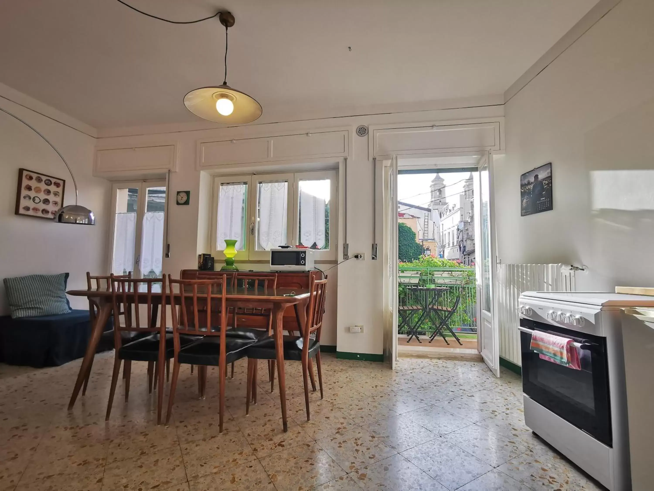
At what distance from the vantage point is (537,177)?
2697mm

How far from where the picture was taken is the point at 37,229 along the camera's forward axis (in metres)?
3.56

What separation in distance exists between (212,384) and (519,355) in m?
2.69

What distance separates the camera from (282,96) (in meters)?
3.37

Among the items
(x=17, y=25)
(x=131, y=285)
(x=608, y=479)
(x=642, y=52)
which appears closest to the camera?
(x=608, y=479)

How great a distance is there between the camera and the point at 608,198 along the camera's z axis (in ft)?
6.58

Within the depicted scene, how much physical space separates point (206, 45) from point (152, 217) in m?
2.61

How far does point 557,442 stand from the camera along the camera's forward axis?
1595mm

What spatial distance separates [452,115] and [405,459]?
10.5 feet

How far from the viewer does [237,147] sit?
12.5 ft

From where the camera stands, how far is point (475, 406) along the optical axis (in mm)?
2195

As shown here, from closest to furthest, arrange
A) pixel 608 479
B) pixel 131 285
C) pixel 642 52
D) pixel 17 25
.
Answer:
1. pixel 608 479
2. pixel 642 52
3. pixel 17 25
4. pixel 131 285

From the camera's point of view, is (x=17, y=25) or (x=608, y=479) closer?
(x=608, y=479)

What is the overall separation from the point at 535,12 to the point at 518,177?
1.35m

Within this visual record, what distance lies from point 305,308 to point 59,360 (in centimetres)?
269

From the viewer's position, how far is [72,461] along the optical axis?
4.99 feet

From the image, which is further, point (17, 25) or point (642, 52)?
point (17, 25)

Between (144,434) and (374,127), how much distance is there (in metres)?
3.36

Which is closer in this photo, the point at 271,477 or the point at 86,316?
the point at 271,477

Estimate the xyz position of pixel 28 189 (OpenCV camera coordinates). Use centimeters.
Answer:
(-337, -63, 345)

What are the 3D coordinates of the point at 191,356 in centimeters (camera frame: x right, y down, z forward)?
(-82, 67, 185)

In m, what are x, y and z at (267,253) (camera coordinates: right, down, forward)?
(-0.75, 0.10, 3.89)

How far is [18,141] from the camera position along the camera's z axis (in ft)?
11.1
